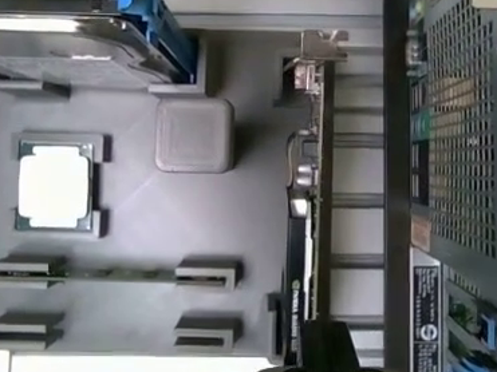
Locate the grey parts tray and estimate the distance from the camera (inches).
[125, 240], 13.1 inches
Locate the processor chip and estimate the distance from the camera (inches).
[58, 188], 12.6 inches
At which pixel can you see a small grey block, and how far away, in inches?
[193, 137], 7.8 inches
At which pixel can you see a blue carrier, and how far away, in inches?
[18, 12], 7.5 inches
